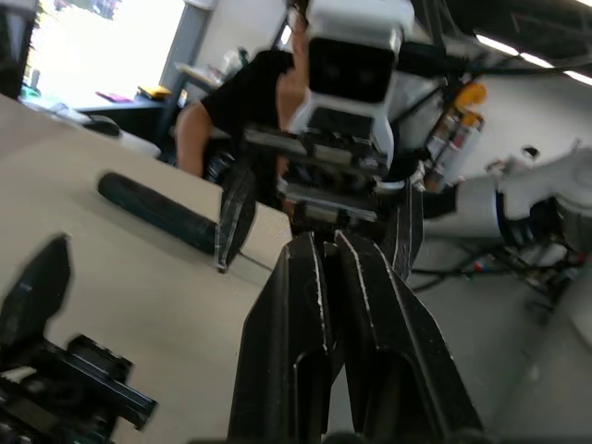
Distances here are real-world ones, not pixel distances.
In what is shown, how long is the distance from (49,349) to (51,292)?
2.5 cm

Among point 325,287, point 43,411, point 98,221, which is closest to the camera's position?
point 325,287

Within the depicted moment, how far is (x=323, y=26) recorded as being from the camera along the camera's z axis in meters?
0.157

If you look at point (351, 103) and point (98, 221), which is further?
point (98, 221)

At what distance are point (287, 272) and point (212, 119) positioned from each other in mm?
972

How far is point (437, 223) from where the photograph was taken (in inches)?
14.11

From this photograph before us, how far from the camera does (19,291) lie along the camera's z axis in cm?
14.8

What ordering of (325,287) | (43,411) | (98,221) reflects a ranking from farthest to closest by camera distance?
(98,221), (43,411), (325,287)

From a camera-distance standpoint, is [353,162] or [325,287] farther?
[353,162]

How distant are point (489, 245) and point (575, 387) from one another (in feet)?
0.466

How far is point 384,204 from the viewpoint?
189mm

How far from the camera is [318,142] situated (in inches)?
6.55

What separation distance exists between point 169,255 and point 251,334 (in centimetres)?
38.6

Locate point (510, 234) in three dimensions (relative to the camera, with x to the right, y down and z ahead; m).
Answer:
(0.183, 0.012, 0.310)

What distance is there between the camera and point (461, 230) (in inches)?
13.55

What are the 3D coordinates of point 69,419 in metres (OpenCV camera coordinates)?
(-0.097, 0.086, 0.155)

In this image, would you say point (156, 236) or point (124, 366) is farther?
point (156, 236)

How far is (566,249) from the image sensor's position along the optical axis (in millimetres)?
279

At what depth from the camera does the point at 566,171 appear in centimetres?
28.2

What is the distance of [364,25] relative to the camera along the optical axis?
15.4 centimetres

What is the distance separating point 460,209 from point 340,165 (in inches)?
8.65

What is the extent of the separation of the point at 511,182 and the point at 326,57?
23.5 centimetres

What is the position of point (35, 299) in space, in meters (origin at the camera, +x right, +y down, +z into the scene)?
(-0.113, 0.034, 0.156)
